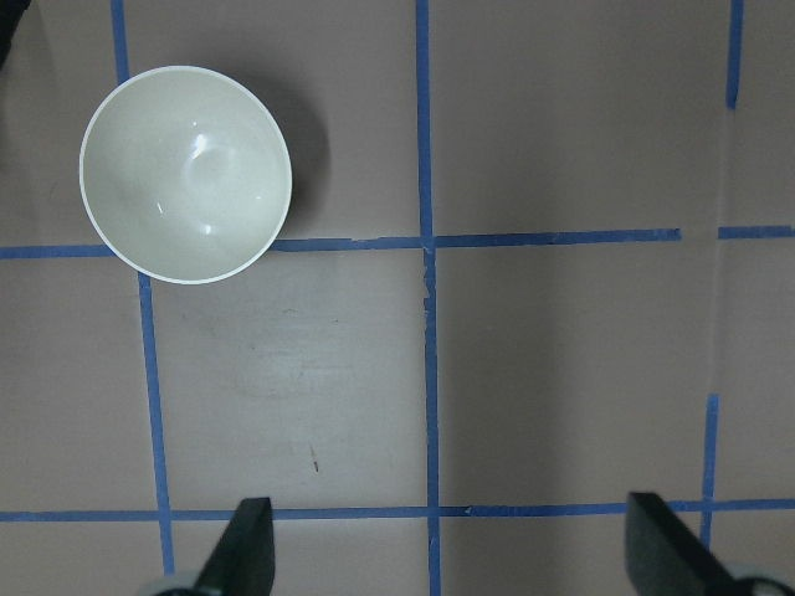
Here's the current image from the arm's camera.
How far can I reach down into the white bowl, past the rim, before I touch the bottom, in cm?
6.5 centimetres

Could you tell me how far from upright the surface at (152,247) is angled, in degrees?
19 deg

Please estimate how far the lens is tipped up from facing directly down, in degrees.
8 deg

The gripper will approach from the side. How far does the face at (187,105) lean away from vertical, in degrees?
25 deg

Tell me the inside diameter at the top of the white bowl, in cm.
14.2 centimetres

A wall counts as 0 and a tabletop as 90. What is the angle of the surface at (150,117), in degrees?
23 deg

